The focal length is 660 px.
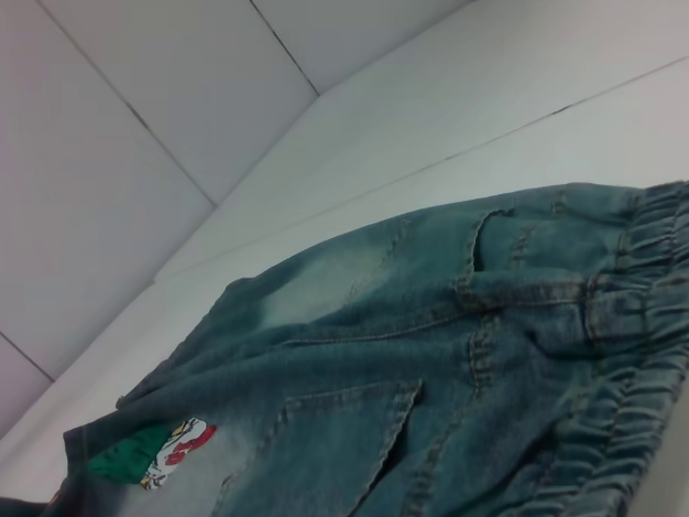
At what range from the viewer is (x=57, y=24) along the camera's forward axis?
1013mm

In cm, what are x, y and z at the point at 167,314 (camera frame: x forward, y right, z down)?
(82.6, -21.8, 6.9)

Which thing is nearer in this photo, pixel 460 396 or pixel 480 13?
pixel 460 396

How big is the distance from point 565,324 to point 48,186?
0.898 m

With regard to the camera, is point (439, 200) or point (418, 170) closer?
point (439, 200)

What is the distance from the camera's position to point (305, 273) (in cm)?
56.7

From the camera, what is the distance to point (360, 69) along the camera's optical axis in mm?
1301

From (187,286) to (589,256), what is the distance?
67.3 cm

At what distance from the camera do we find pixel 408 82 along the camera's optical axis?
0.984m

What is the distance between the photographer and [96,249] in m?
1.013

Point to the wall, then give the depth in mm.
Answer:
[157,104], 1117 mm

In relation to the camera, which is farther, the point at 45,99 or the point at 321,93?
the point at 321,93

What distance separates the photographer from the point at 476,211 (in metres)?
0.405

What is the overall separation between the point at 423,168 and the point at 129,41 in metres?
0.670

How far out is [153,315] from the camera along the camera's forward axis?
871mm

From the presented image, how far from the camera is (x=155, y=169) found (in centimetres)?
109.9

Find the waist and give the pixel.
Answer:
[641,358]

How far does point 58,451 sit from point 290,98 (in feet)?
2.767

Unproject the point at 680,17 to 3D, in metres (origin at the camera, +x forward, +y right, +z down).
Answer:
(0.539, 0.270, -0.194)
